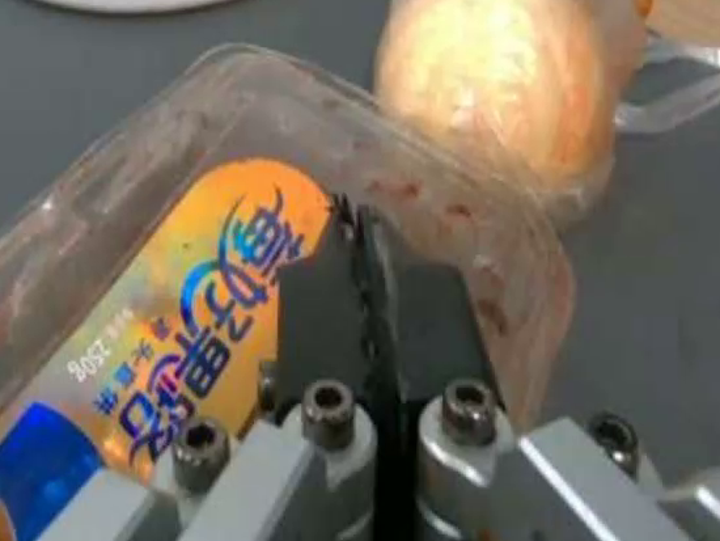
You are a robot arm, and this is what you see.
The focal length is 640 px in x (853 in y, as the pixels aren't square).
Q: Please identify which of pixel (x=276, y=225) and pixel (x=470, y=135) is nearest the camera. Return JSON.
A: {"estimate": "pixel (x=276, y=225)"}
Q: Next, the distance between pixel (x=545, y=227) and pixel (x=577, y=300). Use centimeters. Return JSON.
A: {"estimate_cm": 1.9}
Q: Pixel (x=577, y=300) is how far from the camera (centimeters)? Return JSON.
A: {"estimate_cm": 19.1}
Q: Please tell me the depth of pixel (x=427, y=115) as seen from the camera. Use centimeters. Return JSON.
A: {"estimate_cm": 19.3}
Q: Where along the depth axis is pixel (x=507, y=93), counting from the camera (centimeters)? Return JSON.
A: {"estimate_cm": 18.6}
Q: What's the distance from my viewpoint to pixel (x=714, y=152) (centimeters)? Return JSON.
A: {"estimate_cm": 24.7}
